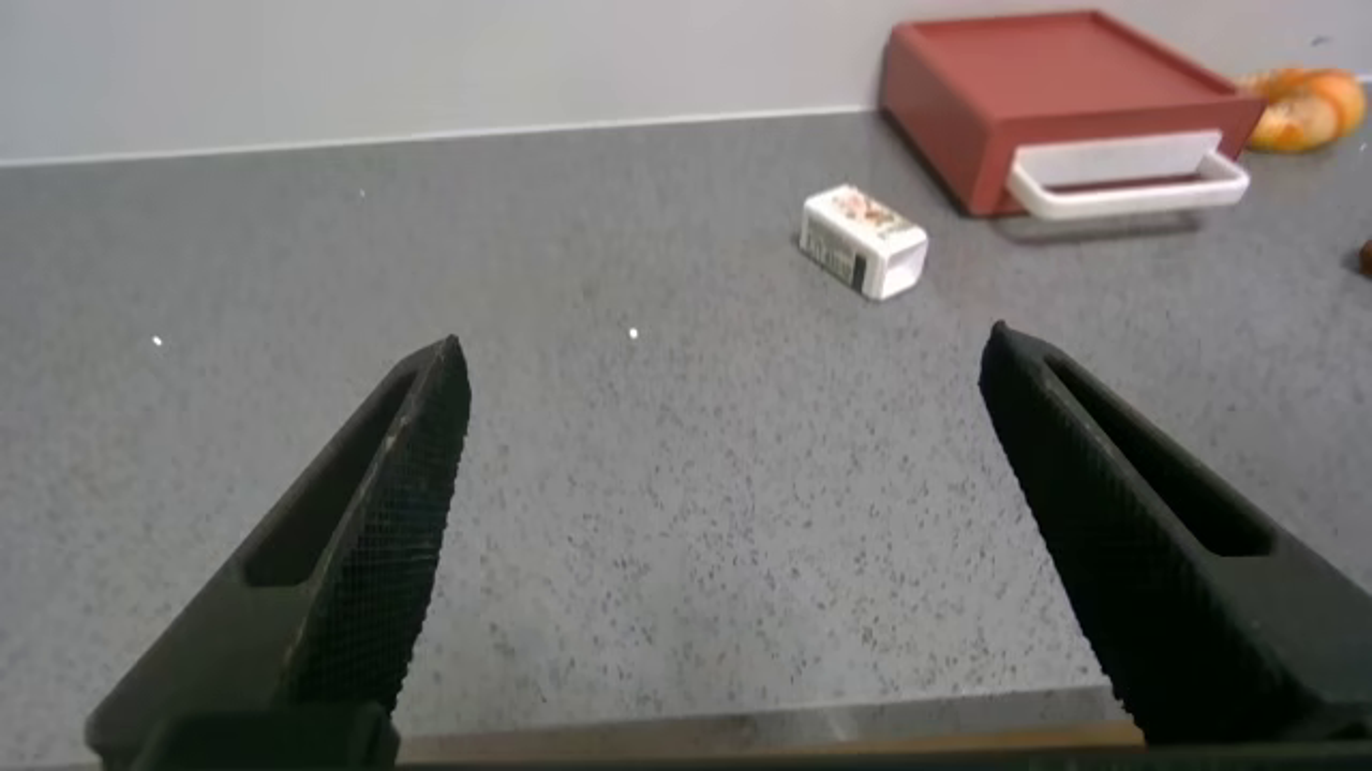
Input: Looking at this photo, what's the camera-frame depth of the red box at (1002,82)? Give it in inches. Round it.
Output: 21 inches
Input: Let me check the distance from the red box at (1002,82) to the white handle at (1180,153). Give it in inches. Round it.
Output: 5 inches
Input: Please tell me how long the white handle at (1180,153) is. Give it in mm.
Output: 155 millimeters
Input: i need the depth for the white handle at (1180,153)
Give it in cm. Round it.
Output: 49 centimeters
